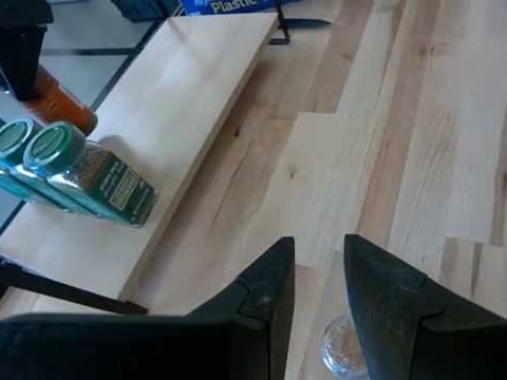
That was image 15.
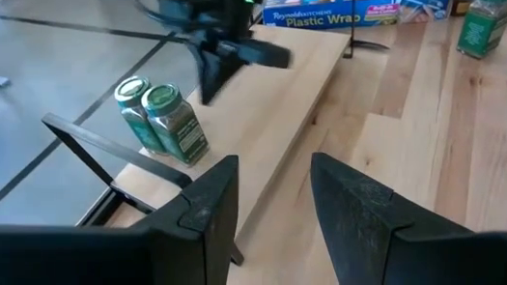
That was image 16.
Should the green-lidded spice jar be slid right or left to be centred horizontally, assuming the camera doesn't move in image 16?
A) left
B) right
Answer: A
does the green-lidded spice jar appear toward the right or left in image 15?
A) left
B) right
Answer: A
